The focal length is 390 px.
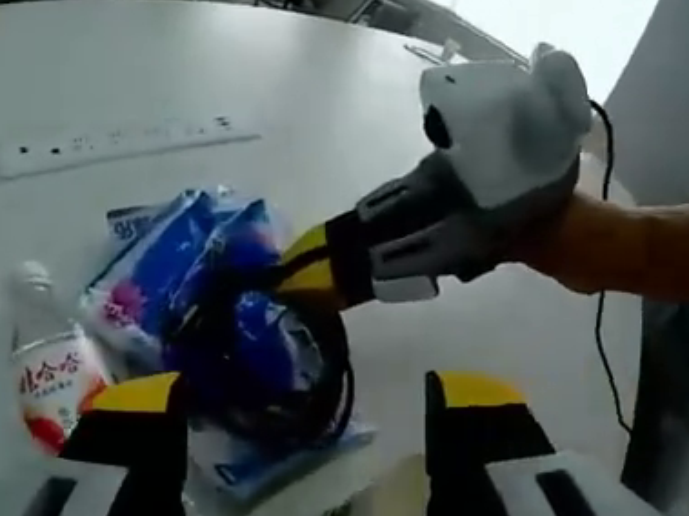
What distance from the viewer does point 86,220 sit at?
0.798 feet

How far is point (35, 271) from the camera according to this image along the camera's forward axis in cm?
16.4

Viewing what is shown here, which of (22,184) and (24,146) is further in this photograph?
(24,146)

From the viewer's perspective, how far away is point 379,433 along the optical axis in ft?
0.785

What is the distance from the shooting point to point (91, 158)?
0.930ft

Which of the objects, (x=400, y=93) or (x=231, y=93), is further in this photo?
(x=400, y=93)

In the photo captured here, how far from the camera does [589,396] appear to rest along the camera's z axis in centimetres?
34.7

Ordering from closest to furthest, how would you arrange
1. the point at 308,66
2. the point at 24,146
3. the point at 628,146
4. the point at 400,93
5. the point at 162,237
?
the point at 162,237
the point at 24,146
the point at 308,66
the point at 400,93
the point at 628,146

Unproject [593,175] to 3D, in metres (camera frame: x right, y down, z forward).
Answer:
(0.885, -0.255, 1.122)

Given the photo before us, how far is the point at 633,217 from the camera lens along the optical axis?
17.2 cm

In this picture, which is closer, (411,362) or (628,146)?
(411,362)

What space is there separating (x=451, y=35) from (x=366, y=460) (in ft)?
8.215

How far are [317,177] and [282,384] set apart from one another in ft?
0.823

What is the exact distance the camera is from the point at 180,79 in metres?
0.438

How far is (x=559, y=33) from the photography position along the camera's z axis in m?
1.703

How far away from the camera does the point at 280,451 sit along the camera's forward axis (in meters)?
0.183

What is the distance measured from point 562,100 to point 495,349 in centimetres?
26.4

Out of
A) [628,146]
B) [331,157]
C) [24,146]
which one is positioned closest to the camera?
[24,146]

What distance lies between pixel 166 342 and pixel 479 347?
0.872 ft

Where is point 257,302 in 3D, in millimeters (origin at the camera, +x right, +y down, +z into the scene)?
(-56, 29, 243)

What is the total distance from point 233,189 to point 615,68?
226.4 centimetres

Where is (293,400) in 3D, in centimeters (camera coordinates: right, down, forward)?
(-2.7, 8.1, 20.4)

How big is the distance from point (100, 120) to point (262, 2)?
2.870 meters
